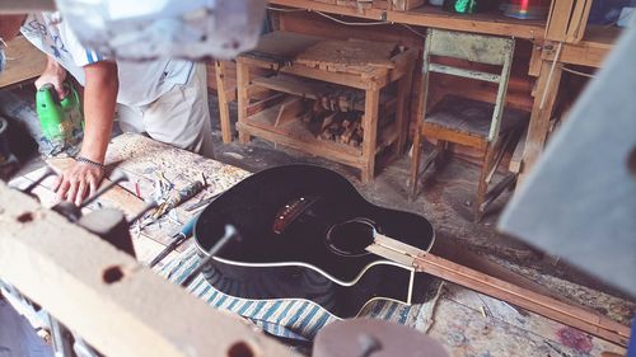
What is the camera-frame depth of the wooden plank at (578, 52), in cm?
227.0
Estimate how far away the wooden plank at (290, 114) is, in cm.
390.8
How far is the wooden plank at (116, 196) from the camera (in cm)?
163.7
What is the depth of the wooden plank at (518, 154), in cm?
262.1
